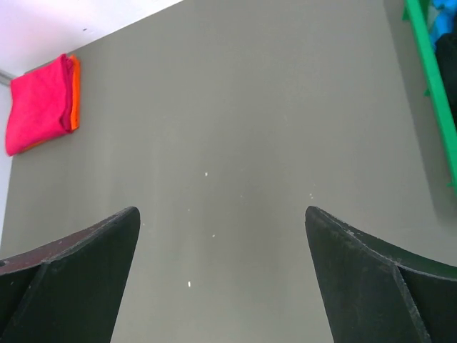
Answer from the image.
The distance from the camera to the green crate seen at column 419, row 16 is 0.352 metres.
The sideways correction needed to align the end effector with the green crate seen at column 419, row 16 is 0.248 metres to the right.
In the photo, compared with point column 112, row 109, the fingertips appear lower.
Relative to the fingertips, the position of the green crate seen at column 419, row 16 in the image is higher.
